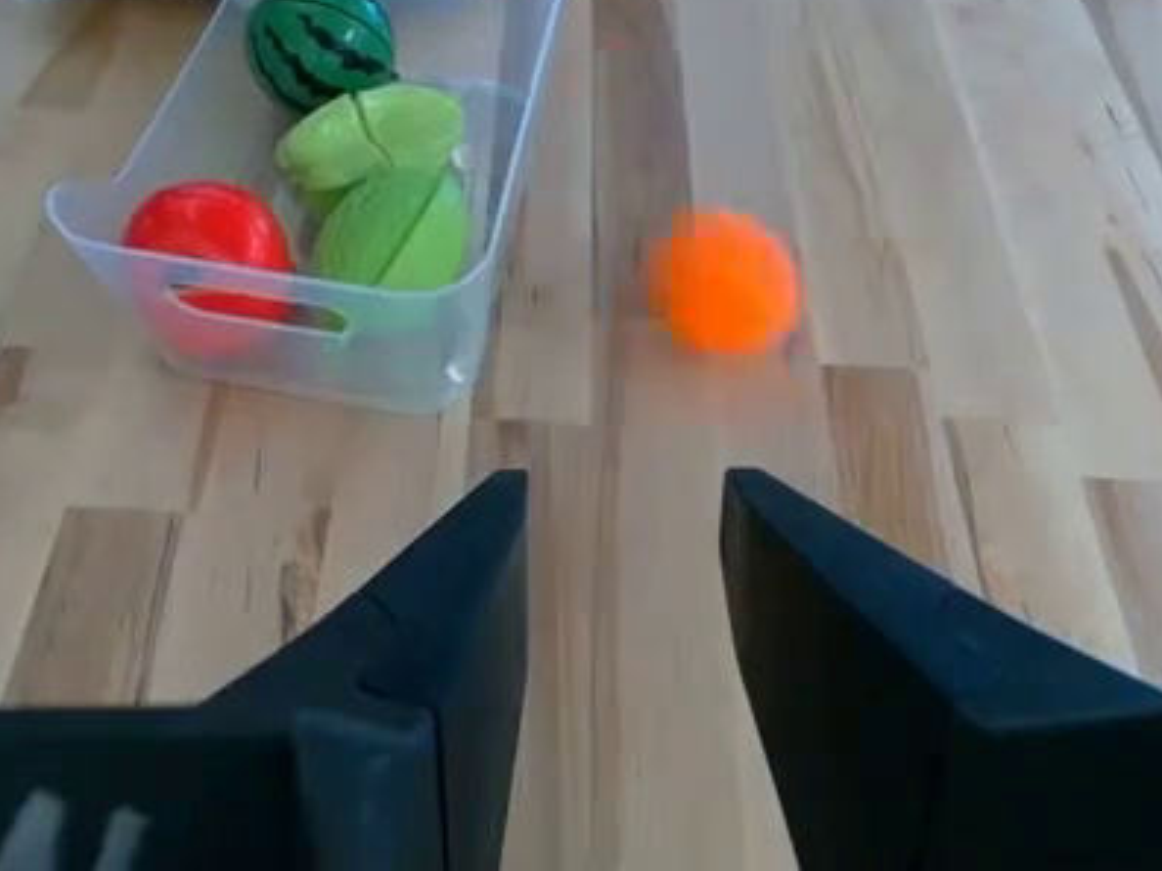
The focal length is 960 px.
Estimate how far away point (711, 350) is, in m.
0.365
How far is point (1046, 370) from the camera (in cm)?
37.0
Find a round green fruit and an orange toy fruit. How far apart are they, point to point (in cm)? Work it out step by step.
Round green fruit: pixel (318, 33), depth ≈ 37.9 cm
Orange toy fruit: pixel (723, 274), depth ≈ 34.3 cm
Gap across the image ≈ 18.4 cm
Depth gap = 37.9 - 34.3 = 3.6 cm
Straight-line distance = √(gap across the image² + depth gap²) = √(18.4² + 3.6²) = 18.7 cm
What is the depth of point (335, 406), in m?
0.342
